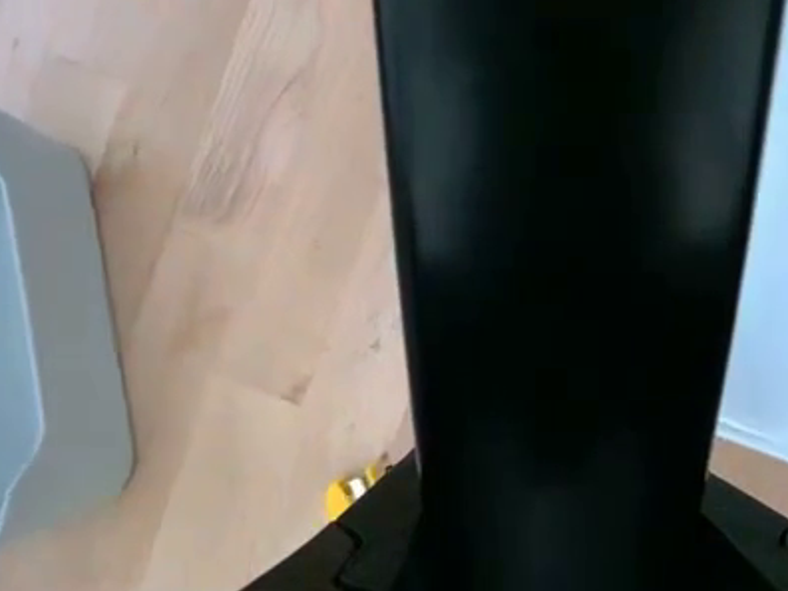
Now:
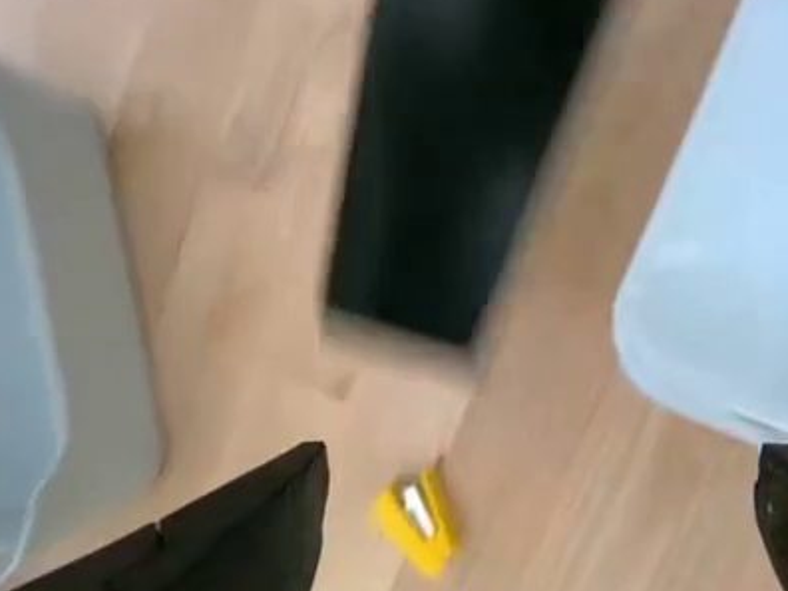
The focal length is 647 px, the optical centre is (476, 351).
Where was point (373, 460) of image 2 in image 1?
[322, 456]
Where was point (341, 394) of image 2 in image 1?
[295, 400]
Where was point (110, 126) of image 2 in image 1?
[94, 172]
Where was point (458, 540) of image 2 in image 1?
hidden
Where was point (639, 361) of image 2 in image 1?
hidden
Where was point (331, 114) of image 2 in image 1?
[287, 157]
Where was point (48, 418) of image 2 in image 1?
[27, 430]
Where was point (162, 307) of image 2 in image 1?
[135, 326]
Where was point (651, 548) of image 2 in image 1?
hidden
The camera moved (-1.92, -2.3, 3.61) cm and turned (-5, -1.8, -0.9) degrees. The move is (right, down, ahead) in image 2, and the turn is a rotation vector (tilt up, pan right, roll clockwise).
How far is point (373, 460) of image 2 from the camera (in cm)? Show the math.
In image 1: (322, 456)
Lens distortion: small
With the camera's turn undone = (322, 456) rotated by (5, 1.8, 0.9) degrees = (344, 396)
Disparity in y = 396 - 460 = -64 px
Pixels from centre = 396 - 351 = 45 px
Depth = (focal length × move down - pixels from centre × move ahead) / disparity = (647 × (-2.3) - 45 × 3.61) / (-64) = (-1488.1 - 162.45) / (-64) = -1650.55 / (-64) = 25.8 cm
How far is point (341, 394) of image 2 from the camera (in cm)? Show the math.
In image 1: (295, 400)
Lens distortion: small
With the camera's turn undone = (295, 400) rotated by (5, 1.8, 0.9) degrees = (317, 341)
Disparity in y = 341 - 394 = -53 px
Pixels from centre = 341 - 351 = -10 px
Depth = (focal length × move down - pixels from centre × move ahead) / disparity = (647 × (-2.3) - (-10) × 3.61) / (-53) = (-1488.1 - (-36.1)) / (-53) = -1452 / (-53) = 27.4 cm
